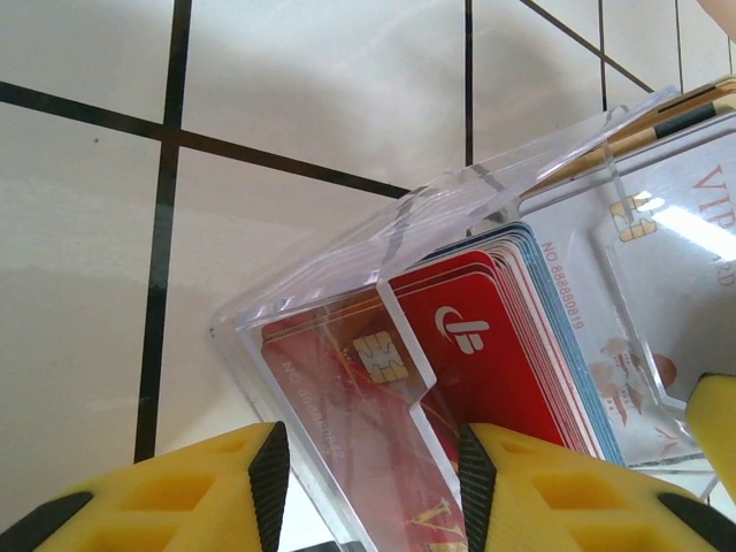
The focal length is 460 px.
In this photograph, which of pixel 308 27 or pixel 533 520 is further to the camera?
pixel 308 27

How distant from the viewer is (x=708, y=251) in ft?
0.36

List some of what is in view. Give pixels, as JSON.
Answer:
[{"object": "credit cards", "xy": [495, 345]}, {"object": "clear plastic box", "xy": [345, 276]}]

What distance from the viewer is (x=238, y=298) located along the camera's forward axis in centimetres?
11.0

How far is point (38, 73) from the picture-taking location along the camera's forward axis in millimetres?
90

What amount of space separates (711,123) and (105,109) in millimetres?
135

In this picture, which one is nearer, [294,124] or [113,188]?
[113,188]

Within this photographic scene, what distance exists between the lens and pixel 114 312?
0.09 m

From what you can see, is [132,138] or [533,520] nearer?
[533,520]

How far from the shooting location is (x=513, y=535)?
2.42 inches

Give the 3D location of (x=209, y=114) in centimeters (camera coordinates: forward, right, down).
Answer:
(11.0, -3.8, -4.0)

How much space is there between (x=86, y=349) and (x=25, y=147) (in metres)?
0.04

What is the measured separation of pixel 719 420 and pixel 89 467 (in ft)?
0.47

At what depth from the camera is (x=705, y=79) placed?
1.030ft

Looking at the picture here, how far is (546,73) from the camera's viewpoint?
0.20m

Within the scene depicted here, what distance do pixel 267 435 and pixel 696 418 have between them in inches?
4.26

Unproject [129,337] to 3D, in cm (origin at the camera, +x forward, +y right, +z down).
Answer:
(9.6, -5.0, 1.2)

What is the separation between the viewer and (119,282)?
0.10 meters
